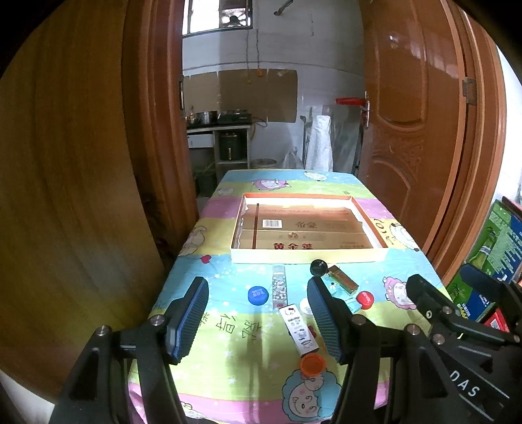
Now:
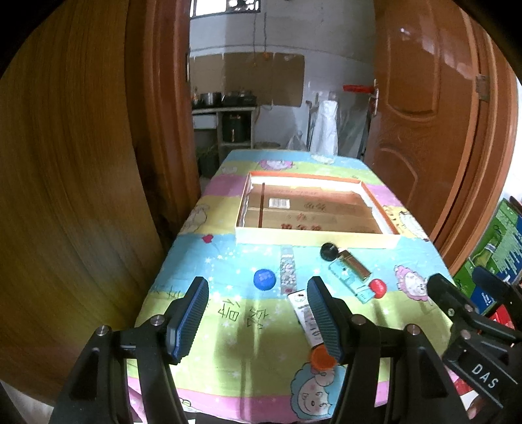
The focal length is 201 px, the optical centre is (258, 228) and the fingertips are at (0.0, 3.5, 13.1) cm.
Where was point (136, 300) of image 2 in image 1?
[140, 318]
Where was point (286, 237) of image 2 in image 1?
[278, 256]
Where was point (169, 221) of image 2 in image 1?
[170, 244]
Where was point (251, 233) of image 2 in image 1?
[245, 253]
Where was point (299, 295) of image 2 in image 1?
[289, 309]
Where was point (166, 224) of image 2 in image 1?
[167, 246]
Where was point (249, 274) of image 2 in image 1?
[244, 291]
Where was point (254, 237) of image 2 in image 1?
[248, 257]
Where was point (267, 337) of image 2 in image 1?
[260, 347]
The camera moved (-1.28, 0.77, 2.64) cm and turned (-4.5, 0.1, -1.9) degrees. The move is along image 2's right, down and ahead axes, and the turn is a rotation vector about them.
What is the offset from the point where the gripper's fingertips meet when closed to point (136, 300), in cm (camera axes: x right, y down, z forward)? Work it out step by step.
Match in image 1: (140, 318)
Lens distortion: too large to triangulate
Estimated depth ≈ 22.5 cm
Right of the camera ≈ -16.8 cm
Down from the camera ≈ 10.0 cm
From the fingertips = (right, down, depth) − fingertips = (-16.8, 10.0, 22.5) − (0.0, 3.5, 13.1) = (-16.8, 6.5, 9.4) cm
Between the fingers? no
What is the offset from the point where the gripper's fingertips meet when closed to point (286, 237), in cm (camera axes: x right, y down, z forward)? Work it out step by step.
Match in image 1: (278, 256)
Lens distortion: small
Without the rotation = (278, 256) rotated by (4.5, -0.1, 1.9) degrees = (277, 241)
Shift in x = 277 − 286 = -9 px, too small to triangulate
Estimated depth ≈ 31.2 cm
Right of the camera = (x − centre x) × depth ÷ focal length = (286 − 258) × 31.2 ÷ 201 = 4.3 cm
Down from the camera = (y − centre y) × depth ÷ focal length = (237 − 228) × 31.2 ÷ 201 = 1.4 cm
From the fingertips = (right, down, depth) − fingertips = (4.3, 1.4, 31.2) − (0.0, 3.5, 13.1) = (4.3, -2.1, 18.1) cm
Between the fingers? no
